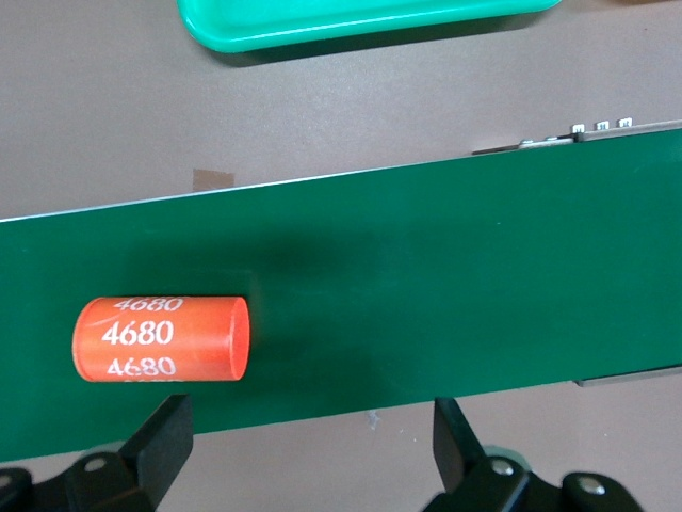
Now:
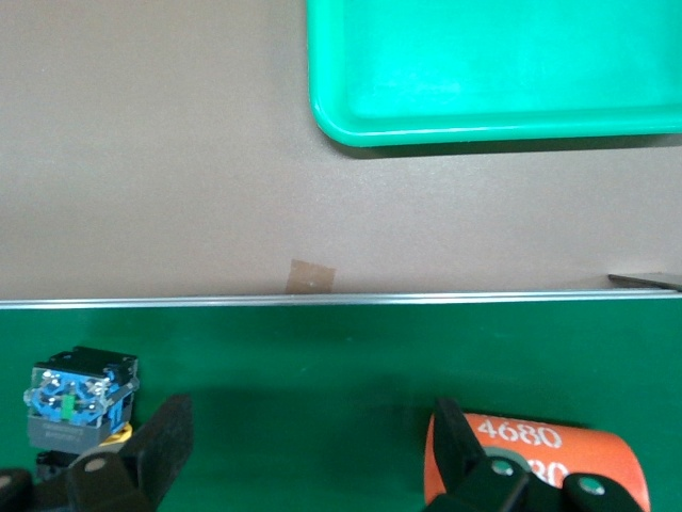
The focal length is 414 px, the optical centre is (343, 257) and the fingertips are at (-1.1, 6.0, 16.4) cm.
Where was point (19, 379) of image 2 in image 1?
out of view
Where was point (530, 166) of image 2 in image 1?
[395, 59]
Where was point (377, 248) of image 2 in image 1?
[269, 149]
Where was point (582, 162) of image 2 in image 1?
[441, 51]
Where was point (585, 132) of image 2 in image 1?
[433, 20]
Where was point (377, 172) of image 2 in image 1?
[259, 78]
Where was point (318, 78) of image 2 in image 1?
out of view
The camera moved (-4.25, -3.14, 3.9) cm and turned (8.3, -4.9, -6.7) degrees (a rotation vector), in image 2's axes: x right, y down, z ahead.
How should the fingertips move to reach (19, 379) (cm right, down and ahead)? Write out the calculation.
In image 1: out of view, so can't triangulate
Depth by eye ≈ 21.2 cm
Right of the camera ≈ -16.8 cm
Down from the camera ≈ 6.3 cm
From the fingertips = (right, down, depth) − fingertips = (-16.8, 6.3, 21.2) − (-1.1, 6.0, 16.4) = (-15.7, 0.3, 4.8) cm
If I closed now, would that point be between the fingertips? no
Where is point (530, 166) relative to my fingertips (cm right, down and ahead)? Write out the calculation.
In image 1: (395, 59)
Lens distortion: small
With the camera's turn undone = (395, 59) rotated by (-8.3, 4.9, 6.7) degrees = (446, 135)
Disparity in x = 446 − 530 = -84 px
Pixels from centre = 446 − 343 = 103 px
Depth = (focal length × move right − pixels from centre × move ahead) ÷ disparity = (414 × (-4.25) − 103 × 3.9) ÷ (-84) = (-1759.5 − 401.7) ÷ (-84) = -2161.2 ÷ (-84) = 25.7 cm
Right of the camera = (x − centre x) × depth ÷ focal length = (530 − 343) × 25.7 ÷ 414 = 11.6 cm
Down from the camera = (y − centre y) × depth ÷ focal length = (166 − 257) × 25.7 ÷ 414 = -5.6 cm
From the fingertips = (right, down, depth) − fingertips = (11.6, -5.6, 25.7) − (-1.1, 6.0, 16.4) = (12.7, -11.6, 9.3) cm
If I closed now, would that point be between the fingertips? no
